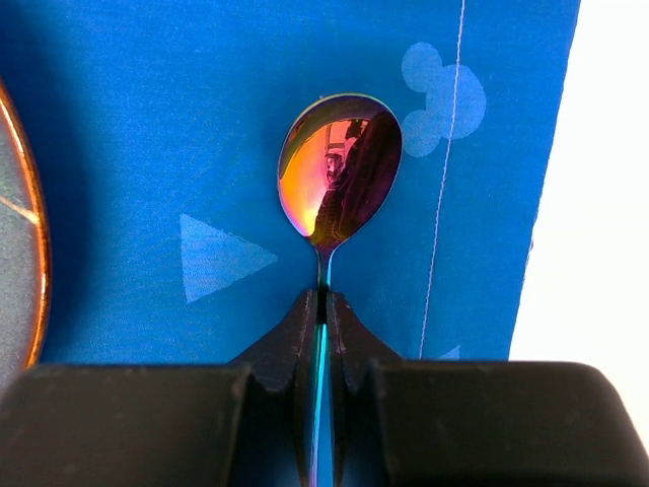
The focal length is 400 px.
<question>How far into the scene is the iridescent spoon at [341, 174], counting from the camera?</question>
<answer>It's about 12.2 cm away.</answer>
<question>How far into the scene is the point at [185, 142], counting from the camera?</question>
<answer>It's about 12.5 cm away.</answer>
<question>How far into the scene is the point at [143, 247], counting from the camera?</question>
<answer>It's about 13.1 cm away.</answer>
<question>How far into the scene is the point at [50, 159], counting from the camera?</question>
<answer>It's about 11.9 cm away.</answer>
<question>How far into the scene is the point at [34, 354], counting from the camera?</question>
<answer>It's about 11.0 cm away.</answer>
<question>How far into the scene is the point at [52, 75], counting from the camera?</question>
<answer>It's about 11.3 cm away.</answer>
